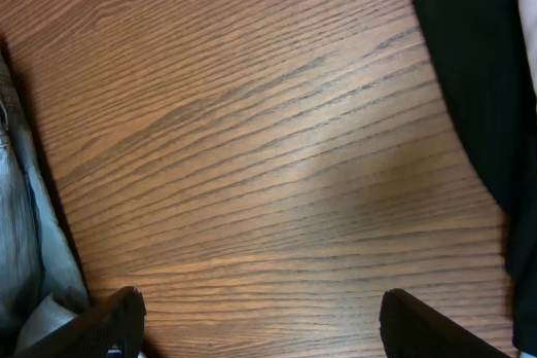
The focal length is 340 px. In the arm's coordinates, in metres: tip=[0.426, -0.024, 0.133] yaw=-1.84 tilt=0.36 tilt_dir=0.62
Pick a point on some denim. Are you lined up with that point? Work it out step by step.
Denim: at (7, 269)
Spot straight below the gripper: (320, 194)
Offset right in the picture ≈ -0.264 m
Offset up in the picture ≈ -0.078 m
Picture right, in the arm's axes = (cos(yaw), sin(yaw)) = (cos(-1.84), sin(-1.84)) = (-0.266, -0.964)
Picture up, in the arm's axes = (-sin(yaw), cos(yaw)) = (0.964, -0.266)
Move = offset right · picture right + offset up · picture up = -0.264 · (-0.266, -0.964) + (-0.078) · (0.964, -0.266) = (-0.005, 0.275) m
Target = tip + move = (0.426, -0.024) + (-0.005, 0.275) = (0.421, 0.251) m
Length of the move = √((-0.005)² + 0.275²) = 0.275 m
Lined up (within 0.02 m)? 0.275 ≥ 0.02, so no
